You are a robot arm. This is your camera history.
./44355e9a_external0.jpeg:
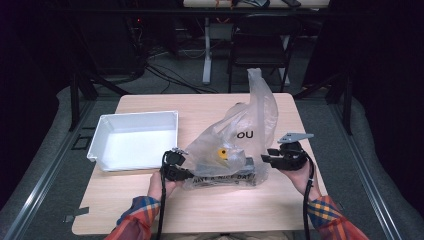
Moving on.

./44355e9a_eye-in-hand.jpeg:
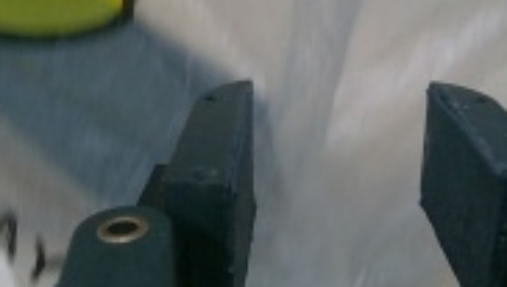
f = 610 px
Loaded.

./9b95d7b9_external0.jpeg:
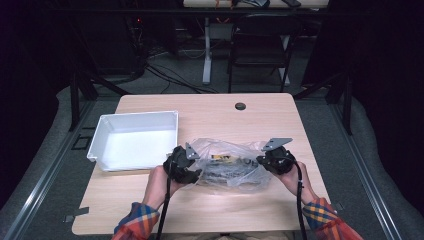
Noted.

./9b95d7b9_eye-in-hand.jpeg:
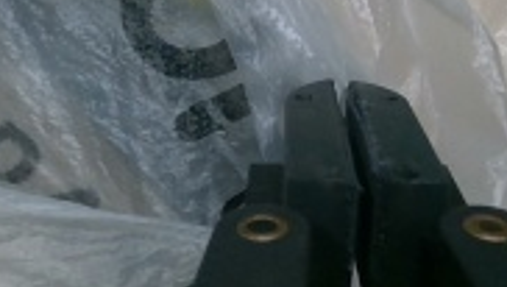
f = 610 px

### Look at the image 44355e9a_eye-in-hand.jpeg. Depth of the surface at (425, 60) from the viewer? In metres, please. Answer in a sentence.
In camera coordinates, the surface at (425, 60) has a depth of 0.215 metres.

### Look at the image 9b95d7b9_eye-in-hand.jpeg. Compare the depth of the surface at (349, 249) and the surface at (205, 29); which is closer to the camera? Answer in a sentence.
Between the surface at (349, 249) and the surface at (205, 29), the one that comes first in depth is the surface at (349, 249).

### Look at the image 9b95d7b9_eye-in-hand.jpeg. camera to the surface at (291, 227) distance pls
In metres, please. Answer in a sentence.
Measured from the camera, the surface at (291, 227) is 0.073 metres away.

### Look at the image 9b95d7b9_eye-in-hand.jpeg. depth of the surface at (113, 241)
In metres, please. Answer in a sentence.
The surface at (113, 241) lies at roughly 0.151 metres from the camera.

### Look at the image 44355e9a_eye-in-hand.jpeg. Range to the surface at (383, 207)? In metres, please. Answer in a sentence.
The surface at (383, 207) has a depth from the camera of 0.200 metres.

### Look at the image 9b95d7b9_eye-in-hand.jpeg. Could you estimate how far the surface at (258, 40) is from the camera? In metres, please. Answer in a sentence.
From where the picture was taken, the surface at (258, 40) is about 0.161 metres away.

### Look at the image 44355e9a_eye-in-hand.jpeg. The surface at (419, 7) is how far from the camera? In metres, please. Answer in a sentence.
Measured from the camera, the surface at (419, 7) is 0.220 metres away.

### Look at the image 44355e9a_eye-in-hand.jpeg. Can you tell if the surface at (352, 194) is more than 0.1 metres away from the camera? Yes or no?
yes

